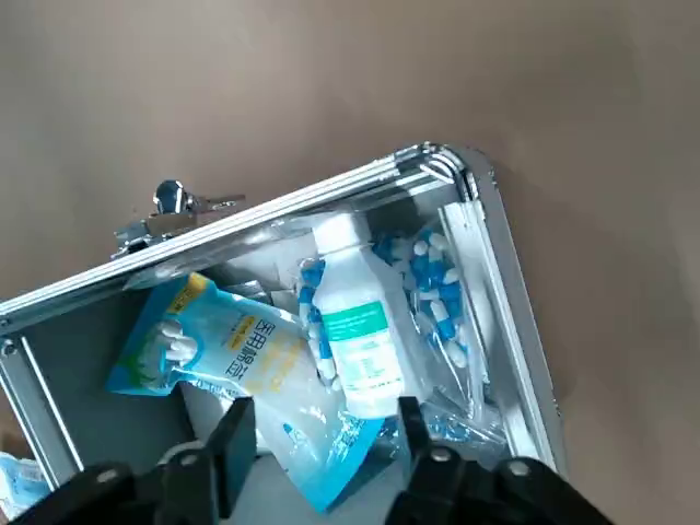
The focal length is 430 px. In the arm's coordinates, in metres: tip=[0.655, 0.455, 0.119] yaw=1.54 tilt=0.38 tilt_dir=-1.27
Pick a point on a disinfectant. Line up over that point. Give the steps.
Disinfectant: at (356, 329)
Going straight down, the gripper lands at: (369, 357)
Error right in the picture ≈ -0.007 m
Error up in the picture ≈ 0.013 m
Picture right, in the arm's axes = (cos(yaw), sin(yaw)) = (cos(1.54), sin(1.54)) = (0.031, 1.000)
Picture up, in the arm's axes = (-sin(yaw), cos(yaw)) = (-1.000, 0.031)
Move = error right * picture right + error up * picture up = -0.007 * (0.031, 1.000) + 0.013 * (-1.000, 0.031) = (-0.013, -0.007) m
New position = tip + move = (0.655, 0.455) + (-0.013, -0.007) = (0.642, 0.448) m
Length of the move = sqrt((-0.013)^2 + (-0.007)^2) = 0.015 m
Lined up before the move (within 0.02 m)? 0.015 < 0.02, so yes
